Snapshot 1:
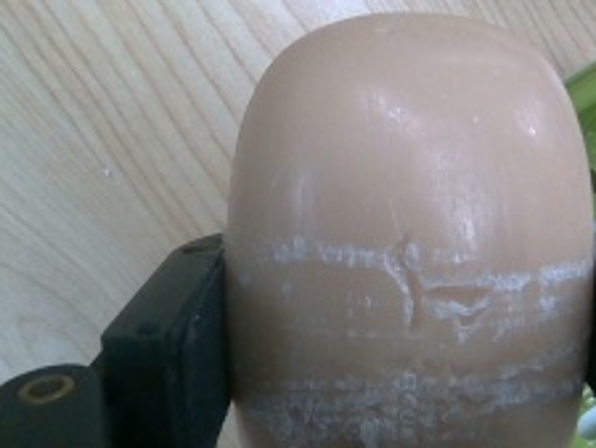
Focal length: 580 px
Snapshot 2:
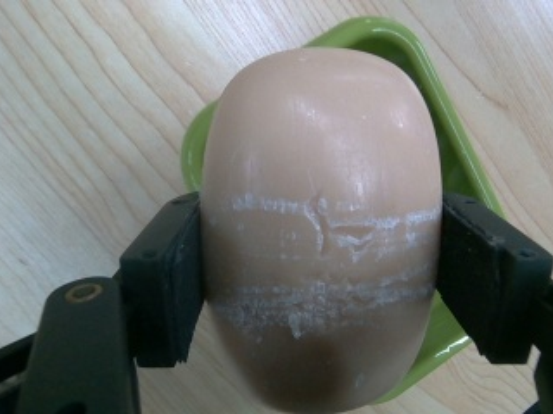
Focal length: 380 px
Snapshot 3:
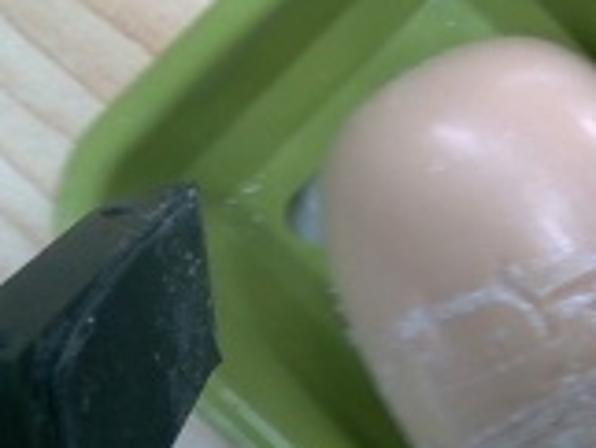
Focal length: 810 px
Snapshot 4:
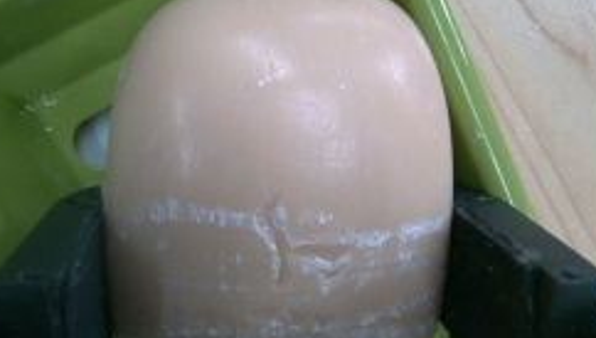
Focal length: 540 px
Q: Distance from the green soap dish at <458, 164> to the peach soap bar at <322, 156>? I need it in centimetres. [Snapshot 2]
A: The distance separating the peach soap bar at <322, 156> and the green soap dish at <458, 164> is roughly 9.1 cm.
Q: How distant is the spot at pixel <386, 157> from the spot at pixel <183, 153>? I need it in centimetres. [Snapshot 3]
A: Measured point to point, the spot at pixel <183, 153> and the spot at pixel <386, 157> are 3.8 cm apart.
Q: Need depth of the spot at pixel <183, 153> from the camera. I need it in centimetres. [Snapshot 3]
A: The spot at pixel <183, 153> sits 14.0 cm from the camera.
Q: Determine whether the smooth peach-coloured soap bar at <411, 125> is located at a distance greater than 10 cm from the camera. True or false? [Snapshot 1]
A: False.
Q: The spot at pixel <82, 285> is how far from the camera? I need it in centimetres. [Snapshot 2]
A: The spot at pixel <82, 285> is at a depth of 6.9 cm.
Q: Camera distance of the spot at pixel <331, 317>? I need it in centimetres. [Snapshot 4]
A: The picture puts the spot at pixel <331, 317> at a depth of 7.4 cm.
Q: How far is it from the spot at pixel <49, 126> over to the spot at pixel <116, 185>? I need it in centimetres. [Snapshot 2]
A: Taking depth into account, the spot at pixel <49, 126> and the spot at pixel <116, 185> are 3.2 cm apart.
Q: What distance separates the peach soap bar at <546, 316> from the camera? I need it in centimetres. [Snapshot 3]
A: The z-distance from the camera to the peach soap bar at <546, 316> is 11.0 cm.
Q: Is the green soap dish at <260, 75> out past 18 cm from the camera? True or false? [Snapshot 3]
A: False.
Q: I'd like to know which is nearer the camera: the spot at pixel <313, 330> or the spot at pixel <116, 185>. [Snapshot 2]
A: Weighing the spot at pixel <313, 330> against the spot at pixel <116, 185> for camera distance, the nearer is the spot at pixel <313, 330>.
